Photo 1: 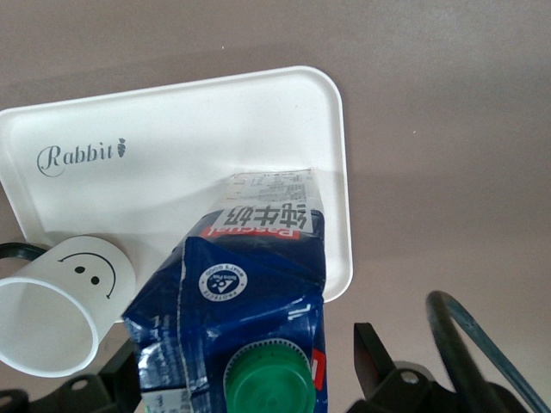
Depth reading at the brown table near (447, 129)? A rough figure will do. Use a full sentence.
The brown table near (447, 129) sits 29 cm from the camera.
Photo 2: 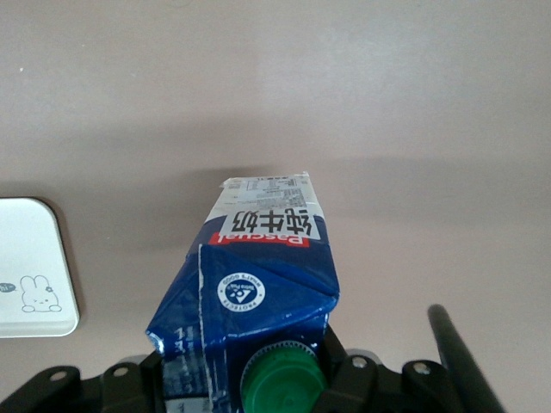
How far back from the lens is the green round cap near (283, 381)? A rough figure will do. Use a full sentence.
Measured from the camera, the green round cap near (283, 381) is 11 cm away.
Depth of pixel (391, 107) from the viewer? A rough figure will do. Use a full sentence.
The distance from the camera to pixel (391, 107) is 41 cm.
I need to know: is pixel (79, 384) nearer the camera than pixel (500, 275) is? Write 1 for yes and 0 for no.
1
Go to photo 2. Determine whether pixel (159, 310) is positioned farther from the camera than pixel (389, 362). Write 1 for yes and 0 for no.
0
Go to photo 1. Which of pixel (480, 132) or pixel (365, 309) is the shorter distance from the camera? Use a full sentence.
Measured from the camera, the closer of pixel (480, 132) and pixel (365, 309) is pixel (480, 132).
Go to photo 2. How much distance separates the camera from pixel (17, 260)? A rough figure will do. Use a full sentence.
Relative to the camera, pixel (17, 260) sits at a depth of 47 cm.
